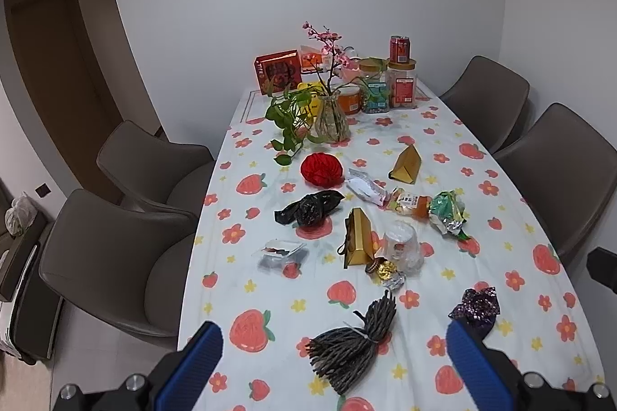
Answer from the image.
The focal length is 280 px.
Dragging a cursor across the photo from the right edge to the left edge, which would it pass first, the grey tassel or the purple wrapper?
the purple wrapper

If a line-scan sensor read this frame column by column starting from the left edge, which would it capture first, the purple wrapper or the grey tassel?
the grey tassel

